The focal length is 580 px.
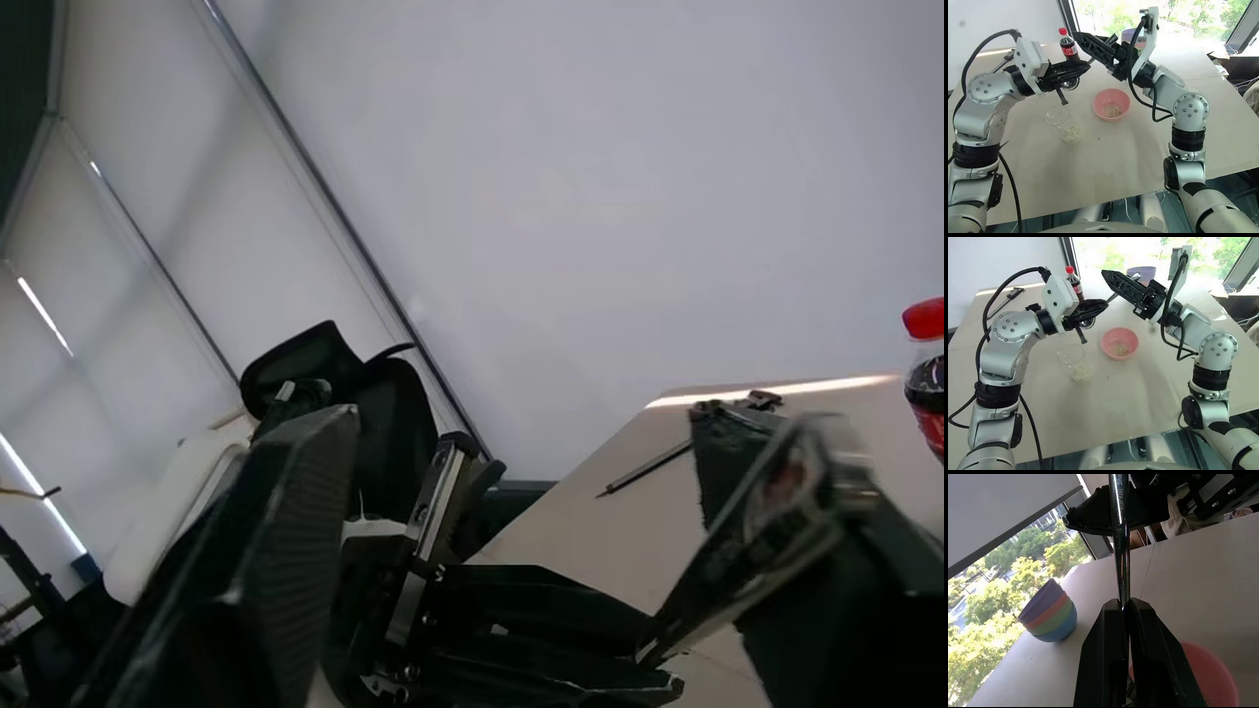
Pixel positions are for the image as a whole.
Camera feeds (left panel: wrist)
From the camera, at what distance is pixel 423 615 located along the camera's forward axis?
0.156 m

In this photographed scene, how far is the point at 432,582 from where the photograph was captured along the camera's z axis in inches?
6.52

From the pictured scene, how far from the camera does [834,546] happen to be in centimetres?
6.5

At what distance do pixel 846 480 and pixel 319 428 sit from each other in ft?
0.222

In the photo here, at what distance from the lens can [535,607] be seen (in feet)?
0.476

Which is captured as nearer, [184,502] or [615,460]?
[184,502]

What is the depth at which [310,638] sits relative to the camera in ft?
0.239

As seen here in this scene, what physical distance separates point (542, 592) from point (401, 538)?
44mm

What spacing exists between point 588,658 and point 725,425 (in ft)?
0.217

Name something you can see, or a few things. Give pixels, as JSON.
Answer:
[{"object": "cola bottle", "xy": [928, 370]}]

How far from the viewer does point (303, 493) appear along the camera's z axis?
0.074 meters

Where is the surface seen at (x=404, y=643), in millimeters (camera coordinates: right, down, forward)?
(-16, 76, 152)

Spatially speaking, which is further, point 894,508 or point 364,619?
point 364,619

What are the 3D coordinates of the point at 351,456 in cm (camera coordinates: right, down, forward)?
(-1.9, 1.7, 9.7)

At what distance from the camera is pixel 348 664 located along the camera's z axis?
150 millimetres

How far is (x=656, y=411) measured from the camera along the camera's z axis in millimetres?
847
